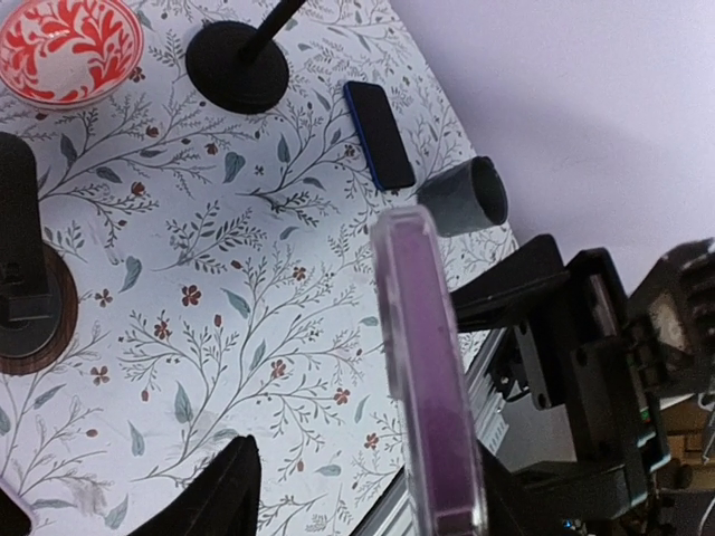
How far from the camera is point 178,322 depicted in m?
0.264

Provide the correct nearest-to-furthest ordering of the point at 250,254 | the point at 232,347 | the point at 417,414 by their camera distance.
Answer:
the point at 417,414, the point at 232,347, the point at 250,254

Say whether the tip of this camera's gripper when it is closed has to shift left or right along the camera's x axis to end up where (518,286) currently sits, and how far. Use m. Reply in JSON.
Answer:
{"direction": "right", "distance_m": 0.066}

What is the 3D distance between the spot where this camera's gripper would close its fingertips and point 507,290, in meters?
0.089

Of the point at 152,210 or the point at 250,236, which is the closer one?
the point at 152,210

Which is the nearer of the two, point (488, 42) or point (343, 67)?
point (343, 67)

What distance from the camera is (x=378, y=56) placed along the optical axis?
1.657ft

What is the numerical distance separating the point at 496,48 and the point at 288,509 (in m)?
0.708

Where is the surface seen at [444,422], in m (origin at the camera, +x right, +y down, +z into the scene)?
(0.015, 0.027, 0.060)

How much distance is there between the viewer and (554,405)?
0.159m

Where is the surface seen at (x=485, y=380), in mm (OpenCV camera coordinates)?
(190, 170, 512)

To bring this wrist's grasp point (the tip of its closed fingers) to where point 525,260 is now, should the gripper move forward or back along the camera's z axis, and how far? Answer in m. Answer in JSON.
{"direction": "forward", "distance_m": 0.053}

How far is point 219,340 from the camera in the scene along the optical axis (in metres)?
0.283

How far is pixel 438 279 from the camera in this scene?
0.230ft

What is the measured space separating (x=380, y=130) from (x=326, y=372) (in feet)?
0.970

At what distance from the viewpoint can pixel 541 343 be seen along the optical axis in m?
0.172

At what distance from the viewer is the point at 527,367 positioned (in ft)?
0.601

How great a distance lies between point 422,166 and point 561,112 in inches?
11.10

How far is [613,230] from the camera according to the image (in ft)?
1.925

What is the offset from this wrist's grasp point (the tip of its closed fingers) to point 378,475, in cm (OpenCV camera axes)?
(2.5, 16.9, 26.0)

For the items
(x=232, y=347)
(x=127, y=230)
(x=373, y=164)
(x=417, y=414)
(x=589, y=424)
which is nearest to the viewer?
(x=417, y=414)

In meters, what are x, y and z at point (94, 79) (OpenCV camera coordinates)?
(-0.205, -0.145, 0.229)

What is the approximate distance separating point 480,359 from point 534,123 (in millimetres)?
408

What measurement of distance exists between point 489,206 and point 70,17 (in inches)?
19.63

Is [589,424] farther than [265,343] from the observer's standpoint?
No

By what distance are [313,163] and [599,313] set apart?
12.20 inches

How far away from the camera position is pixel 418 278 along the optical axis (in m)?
0.070
